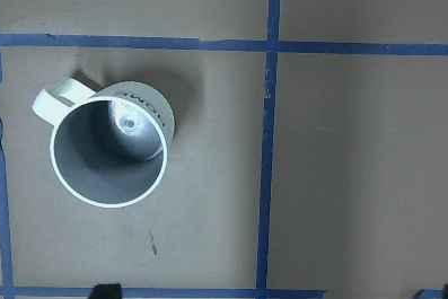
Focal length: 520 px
**Question:** To extend this photo's scene beyond the gripper, continuing away from the handle at [47, 106], should I add canvas on the right or left edge?
Options: left | right
**Answer:** right

**Question:** Does the handle at [47, 106] fall inside the left half of the frame?
Options: yes | no
**Answer:** yes

**Question:** To bring the cup at [111, 141] to the middle of the view, should the viewport pan right or left?
Options: right | left
**Answer:** left

